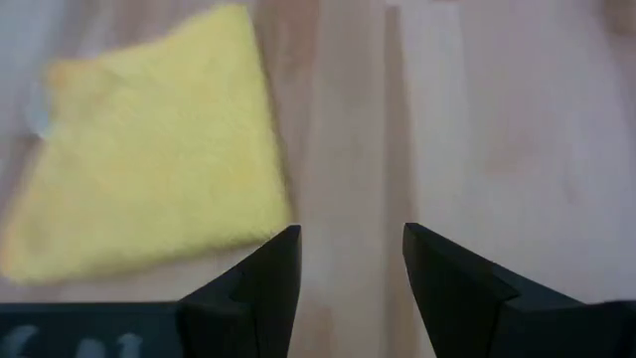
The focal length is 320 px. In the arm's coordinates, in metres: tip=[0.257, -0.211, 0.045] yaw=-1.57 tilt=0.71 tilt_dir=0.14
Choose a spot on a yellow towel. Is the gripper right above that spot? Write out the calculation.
Yellow towel: pixel (155, 184)
Going straight down, the gripper lands at: (355, 258)
Offset right in the image ≈ -0.118 m
Offset up in the image ≈ 0.046 m
Image right, in the arm's axes = (cos(yaw), sin(yaw)) = (cos(-1.57), sin(-1.57)) = (0.001, -1.000)
Image up, in the arm's axes = (-sin(yaw), cos(yaw)) = (1.000, 0.001)
Move = offset right · image right + offset up · image up = -0.118 · (0.001, -1.000) + 0.046 · (1.000, 0.001) = (0.046, 0.118) m
Goal = tip + move = (0.257, -0.211) + (0.046, 0.118) = (0.303, -0.093) m
Distance to move = √(0.046² + 0.118²) = 0.127 m
Lined up (within 0.02 m)? 0.127 ≥ 0.02, so no
